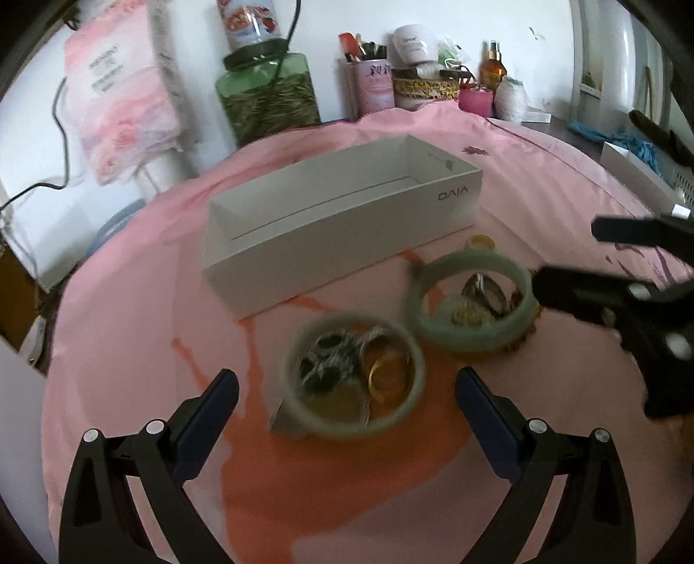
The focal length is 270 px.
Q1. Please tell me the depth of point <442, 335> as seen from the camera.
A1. 0.112 m

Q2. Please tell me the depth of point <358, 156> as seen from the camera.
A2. 0.209 m

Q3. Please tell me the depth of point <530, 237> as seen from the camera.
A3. 0.166 m

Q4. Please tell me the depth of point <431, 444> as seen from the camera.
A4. 0.099 m

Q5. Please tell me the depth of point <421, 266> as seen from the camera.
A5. 0.165 m

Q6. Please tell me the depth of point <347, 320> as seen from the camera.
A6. 0.140 m

